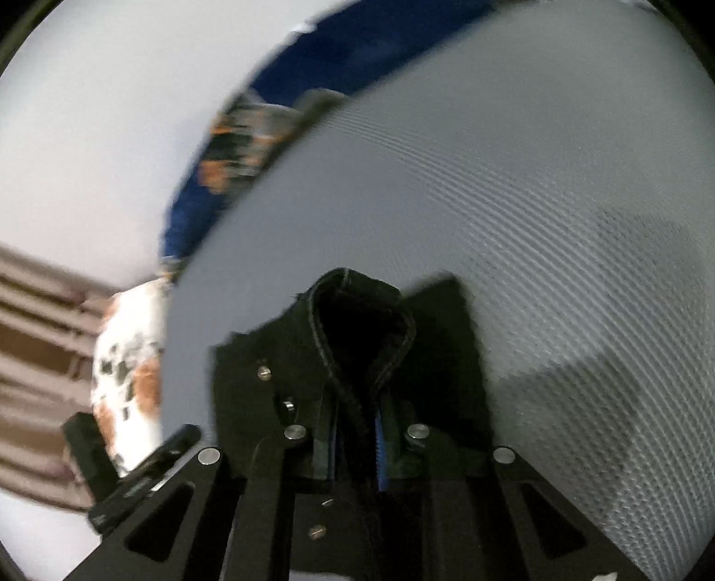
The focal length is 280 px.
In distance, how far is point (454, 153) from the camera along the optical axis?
17.8cm

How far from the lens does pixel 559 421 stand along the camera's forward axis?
0.306 feet

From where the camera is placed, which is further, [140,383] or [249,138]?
[140,383]

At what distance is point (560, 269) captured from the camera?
11.4cm

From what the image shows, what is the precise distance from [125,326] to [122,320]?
0.100 feet

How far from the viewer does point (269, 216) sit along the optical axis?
1.118ft

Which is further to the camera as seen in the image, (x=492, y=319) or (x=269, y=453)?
(x=492, y=319)

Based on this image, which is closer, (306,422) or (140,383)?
(306,422)

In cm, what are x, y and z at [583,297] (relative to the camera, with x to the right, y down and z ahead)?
(10.6, 0.2, 10.2)

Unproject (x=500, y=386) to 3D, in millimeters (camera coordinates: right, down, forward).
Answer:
(69, 45, 118)

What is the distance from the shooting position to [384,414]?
85mm

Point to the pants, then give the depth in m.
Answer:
(361, 324), 0.108 m

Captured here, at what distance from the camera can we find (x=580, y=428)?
85mm

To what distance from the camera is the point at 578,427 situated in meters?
0.086

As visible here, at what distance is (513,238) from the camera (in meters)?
0.135

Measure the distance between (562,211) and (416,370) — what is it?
121 millimetres

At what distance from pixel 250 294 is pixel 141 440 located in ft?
1.954

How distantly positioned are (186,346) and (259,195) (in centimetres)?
30.8
